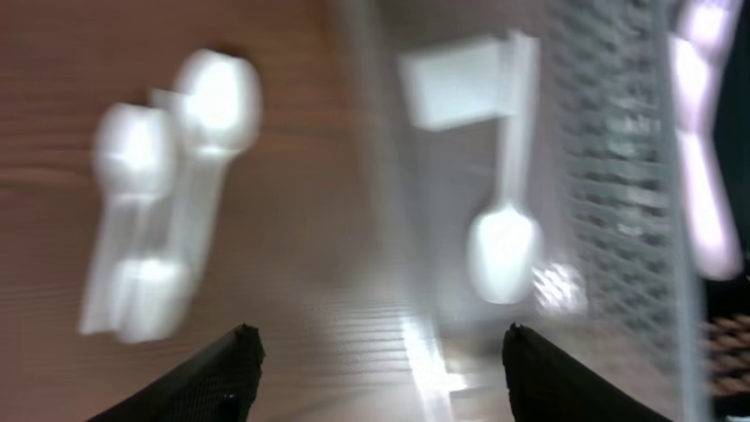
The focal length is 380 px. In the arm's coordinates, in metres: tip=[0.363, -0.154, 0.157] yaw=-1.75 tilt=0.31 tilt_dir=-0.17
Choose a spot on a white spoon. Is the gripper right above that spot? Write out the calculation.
White spoon: pixel (504, 232)
Spot straight below the gripper: (376, 224)
Offset right in the image: about 0.087 m
Offset up in the image: about -0.004 m
Image right, in the arm's axes = (cos(yaw), sin(yaw)) = (cos(-1.75), sin(-1.75)) = (-0.178, -0.984)
Image up, in the arm's axes = (-sin(yaw), cos(yaw)) = (0.984, -0.178)
Move = offset right * image right + offset up * image up = 0.087 * (-0.178, -0.984) + (-0.004) * (0.984, -0.178) = (-0.019, -0.085) m
Goal = tip + move = (0.363, -0.154) + (-0.019, -0.085) = (0.344, -0.239) m
Length of the move = sqrt((-0.019)^2 + (-0.085)^2) = 0.087 m
Lined up (within 0.02 m)? 0.087 >= 0.02, so no
